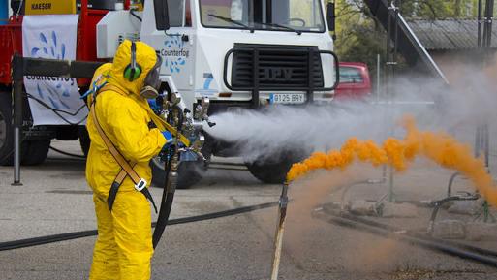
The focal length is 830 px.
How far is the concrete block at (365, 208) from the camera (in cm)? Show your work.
Opposite edges: (348, 206), (381, 210)
Physical span ~ 37.6 cm
Span in pixels = sqrt((381 - 348)**2 + (210 - 206)**2) = 33 px
Distance = focal length * physical span / span in pixels = 830 * 37.6 / 33 = 945.7 cm
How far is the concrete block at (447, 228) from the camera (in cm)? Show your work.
Opposite edges: (432, 230), (466, 229)
Physical span ~ 33.2 cm
Span in pixels = sqrt((466 - 432)**2 + (230 - 229)**2) = 34 px
Distance = focal length * physical span / span in pixels = 830 * 33.2 / 34 = 810.5 cm
